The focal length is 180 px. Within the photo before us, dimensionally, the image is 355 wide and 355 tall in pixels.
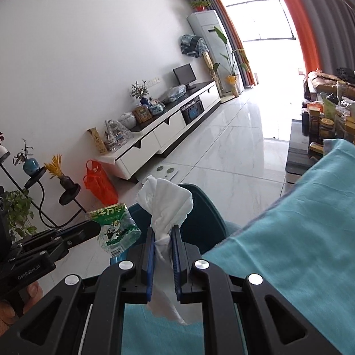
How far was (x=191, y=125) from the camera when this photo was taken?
1.929m

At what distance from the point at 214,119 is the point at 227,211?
1.418 meters

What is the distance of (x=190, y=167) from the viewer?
1459 millimetres

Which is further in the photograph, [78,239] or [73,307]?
[78,239]

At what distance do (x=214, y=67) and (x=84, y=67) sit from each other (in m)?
1.938

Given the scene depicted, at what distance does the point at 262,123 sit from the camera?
5.449 ft

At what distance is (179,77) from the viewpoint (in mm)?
2052

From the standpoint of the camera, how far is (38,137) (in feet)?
3.497

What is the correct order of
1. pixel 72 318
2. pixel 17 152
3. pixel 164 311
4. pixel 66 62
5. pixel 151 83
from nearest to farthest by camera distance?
pixel 72 318 → pixel 164 311 → pixel 17 152 → pixel 66 62 → pixel 151 83

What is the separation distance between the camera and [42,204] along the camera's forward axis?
3.707ft

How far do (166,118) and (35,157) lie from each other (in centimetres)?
126.0

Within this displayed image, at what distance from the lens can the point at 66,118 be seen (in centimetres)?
122.5

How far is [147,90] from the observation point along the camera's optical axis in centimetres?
181.0

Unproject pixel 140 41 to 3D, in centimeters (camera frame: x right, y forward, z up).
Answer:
(-39.1, 158.4, 163.8)

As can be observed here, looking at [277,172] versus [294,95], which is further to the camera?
[294,95]

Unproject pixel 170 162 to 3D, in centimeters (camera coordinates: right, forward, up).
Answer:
(-6.0, 161.5, 13.7)

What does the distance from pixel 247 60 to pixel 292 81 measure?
920mm
